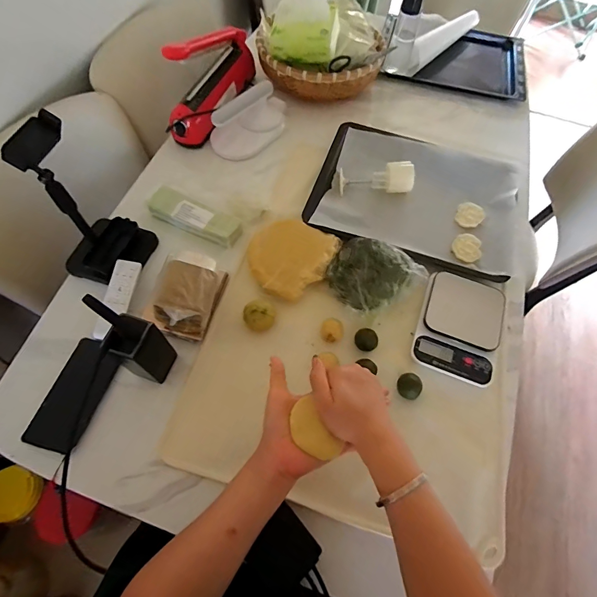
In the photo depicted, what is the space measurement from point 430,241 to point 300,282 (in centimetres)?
27.5

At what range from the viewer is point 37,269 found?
717 mm

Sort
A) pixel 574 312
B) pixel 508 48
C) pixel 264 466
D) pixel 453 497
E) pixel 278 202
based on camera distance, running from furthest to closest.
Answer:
pixel 574 312
pixel 508 48
pixel 278 202
pixel 453 497
pixel 264 466

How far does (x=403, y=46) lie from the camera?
2.970 ft

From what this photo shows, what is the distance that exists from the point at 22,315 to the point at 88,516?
19.57 inches

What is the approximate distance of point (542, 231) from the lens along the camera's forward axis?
116.5cm

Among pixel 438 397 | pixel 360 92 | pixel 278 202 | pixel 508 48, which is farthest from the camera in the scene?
pixel 508 48

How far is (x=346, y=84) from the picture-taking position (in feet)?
2.675

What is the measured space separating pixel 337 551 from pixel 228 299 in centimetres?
40.6

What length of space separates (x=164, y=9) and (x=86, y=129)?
352mm

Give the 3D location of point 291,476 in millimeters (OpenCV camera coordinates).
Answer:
(-7, 195, 394)

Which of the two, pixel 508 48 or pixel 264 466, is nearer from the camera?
pixel 264 466

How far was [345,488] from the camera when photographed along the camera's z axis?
50.8 cm

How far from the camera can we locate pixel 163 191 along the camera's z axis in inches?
27.13

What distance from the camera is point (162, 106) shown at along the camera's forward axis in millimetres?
812

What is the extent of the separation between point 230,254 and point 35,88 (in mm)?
515

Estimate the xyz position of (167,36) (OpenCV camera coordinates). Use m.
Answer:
(-0.287, -0.573, 0.787)

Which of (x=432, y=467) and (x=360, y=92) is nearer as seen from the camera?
(x=432, y=467)

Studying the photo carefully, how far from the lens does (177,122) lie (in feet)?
2.426

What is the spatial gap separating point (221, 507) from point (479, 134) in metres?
0.941

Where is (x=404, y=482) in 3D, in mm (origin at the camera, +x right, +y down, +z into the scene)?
(106, 185, 360)

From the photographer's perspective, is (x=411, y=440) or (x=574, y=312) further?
(x=574, y=312)

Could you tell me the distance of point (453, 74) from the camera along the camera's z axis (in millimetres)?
956
